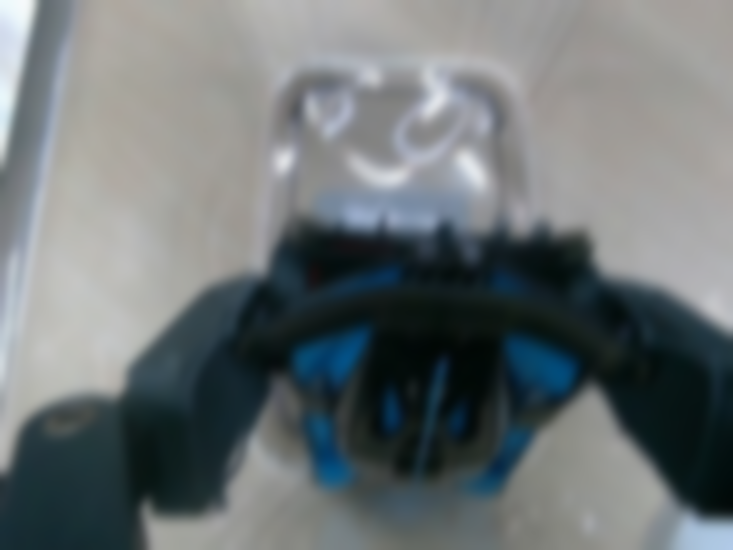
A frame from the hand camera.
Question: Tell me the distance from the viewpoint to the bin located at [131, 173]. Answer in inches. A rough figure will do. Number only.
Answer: 10

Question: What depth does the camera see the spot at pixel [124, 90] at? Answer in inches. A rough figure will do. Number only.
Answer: 10

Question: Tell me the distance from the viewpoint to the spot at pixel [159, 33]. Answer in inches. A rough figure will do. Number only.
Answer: 10

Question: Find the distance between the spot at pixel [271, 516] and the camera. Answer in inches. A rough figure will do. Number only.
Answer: 8

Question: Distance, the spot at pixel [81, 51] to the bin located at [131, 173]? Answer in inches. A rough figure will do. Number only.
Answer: 3

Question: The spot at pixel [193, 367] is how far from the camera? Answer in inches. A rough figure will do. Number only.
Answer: 3

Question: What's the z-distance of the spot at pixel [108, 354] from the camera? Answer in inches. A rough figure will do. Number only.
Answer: 9

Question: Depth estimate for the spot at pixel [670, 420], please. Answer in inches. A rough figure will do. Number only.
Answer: 3

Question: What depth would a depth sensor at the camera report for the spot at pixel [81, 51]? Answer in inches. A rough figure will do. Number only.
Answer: 10

